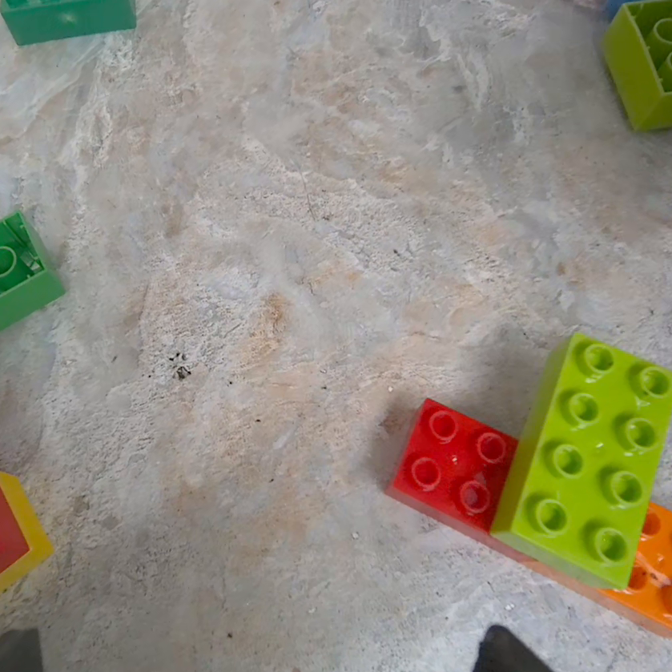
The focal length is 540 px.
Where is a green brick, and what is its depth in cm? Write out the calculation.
Location: (596, 428)
Endpoints: (554, 567), (626, 353)
Size in the image = sqrt((626 - 554)^2 + (567 - 353)^2) = 226 px
Actual size ≈ 6.4 cm
Depth = focal length * actual size / size in the image = 540 * 6.4 / 226 = 15.3 cm
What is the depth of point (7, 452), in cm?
20.6
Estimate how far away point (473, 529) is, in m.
0.168
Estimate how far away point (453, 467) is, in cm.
17.4
